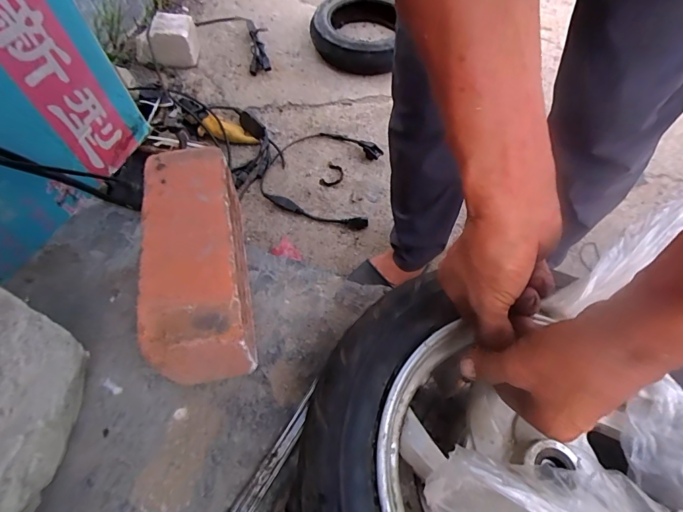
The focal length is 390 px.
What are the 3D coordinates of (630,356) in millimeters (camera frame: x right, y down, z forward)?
(161, 56, 219)

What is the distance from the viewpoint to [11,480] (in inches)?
11.78

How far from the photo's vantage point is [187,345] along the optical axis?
32.0cm

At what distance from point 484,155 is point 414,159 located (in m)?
0.393

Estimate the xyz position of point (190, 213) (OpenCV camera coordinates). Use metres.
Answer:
(-0.151, -0.042, 0.394)

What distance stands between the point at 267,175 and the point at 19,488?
2.795ft

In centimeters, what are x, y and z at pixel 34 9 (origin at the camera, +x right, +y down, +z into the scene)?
(-33.6, -27.0, 43.1)

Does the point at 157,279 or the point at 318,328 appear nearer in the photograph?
the point at 157,279

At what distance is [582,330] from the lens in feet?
0.792

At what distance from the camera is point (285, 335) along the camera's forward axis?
446 millimetres

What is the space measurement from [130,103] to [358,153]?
64.2cm

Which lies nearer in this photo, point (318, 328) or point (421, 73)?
point (318, 328)

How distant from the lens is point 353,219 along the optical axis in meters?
0.992

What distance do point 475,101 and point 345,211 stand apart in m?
0.765

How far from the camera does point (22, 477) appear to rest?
12.26 inches

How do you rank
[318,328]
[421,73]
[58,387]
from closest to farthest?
[58,387], [318,328], [421,73]

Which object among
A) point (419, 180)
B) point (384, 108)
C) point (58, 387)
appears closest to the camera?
point (58, 387)

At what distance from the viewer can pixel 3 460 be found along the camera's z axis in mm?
287

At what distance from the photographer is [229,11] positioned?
145.9cm

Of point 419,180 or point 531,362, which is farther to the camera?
point 419,180

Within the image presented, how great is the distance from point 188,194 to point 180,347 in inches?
6.45

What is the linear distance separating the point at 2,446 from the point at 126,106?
0.453 metres

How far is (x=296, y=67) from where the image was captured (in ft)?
4.223
